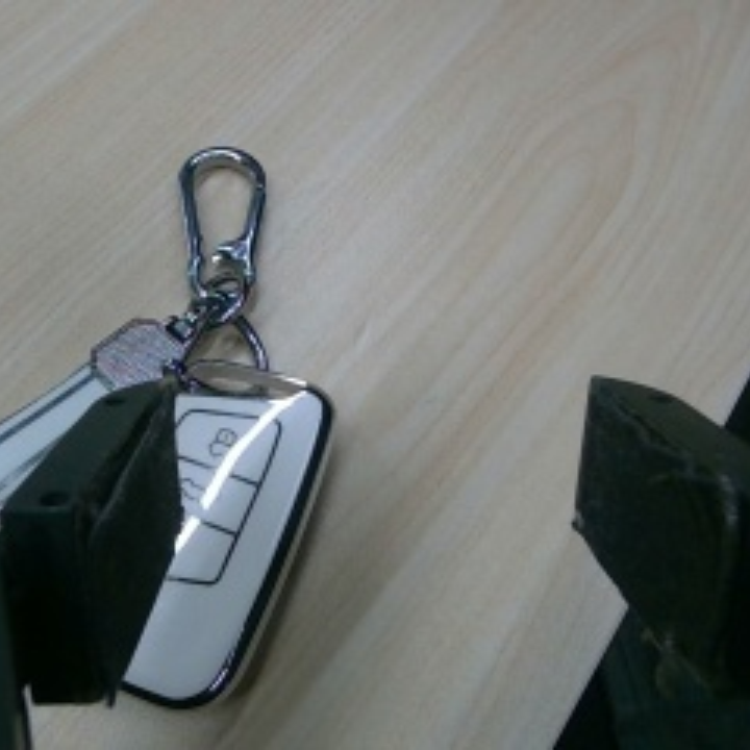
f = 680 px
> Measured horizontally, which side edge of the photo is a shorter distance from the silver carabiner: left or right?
left
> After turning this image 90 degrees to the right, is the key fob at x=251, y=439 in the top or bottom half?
top
